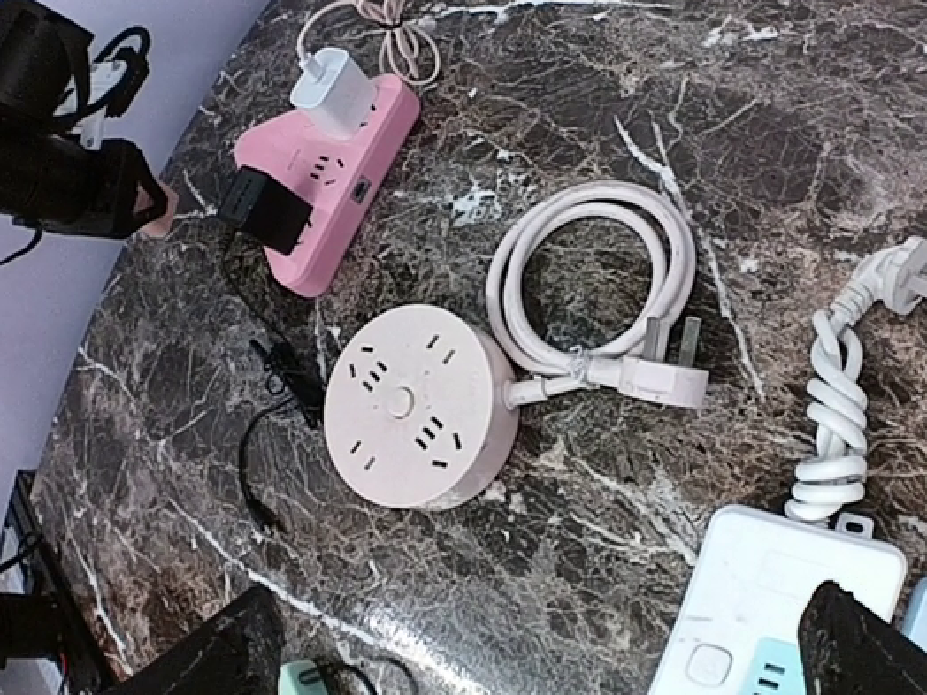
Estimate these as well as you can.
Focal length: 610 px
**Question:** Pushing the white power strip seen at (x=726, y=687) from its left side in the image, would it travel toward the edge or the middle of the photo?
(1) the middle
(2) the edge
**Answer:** 2

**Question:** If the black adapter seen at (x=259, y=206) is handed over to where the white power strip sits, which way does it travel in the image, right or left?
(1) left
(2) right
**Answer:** 2

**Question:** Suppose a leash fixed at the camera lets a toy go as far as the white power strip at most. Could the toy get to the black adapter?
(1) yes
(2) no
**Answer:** 2

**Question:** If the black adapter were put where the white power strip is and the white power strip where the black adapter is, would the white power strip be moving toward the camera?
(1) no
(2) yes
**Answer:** 1

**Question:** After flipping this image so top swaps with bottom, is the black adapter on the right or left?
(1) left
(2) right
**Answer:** 1

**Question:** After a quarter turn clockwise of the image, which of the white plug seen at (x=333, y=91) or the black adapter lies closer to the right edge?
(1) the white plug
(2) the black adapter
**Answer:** 1

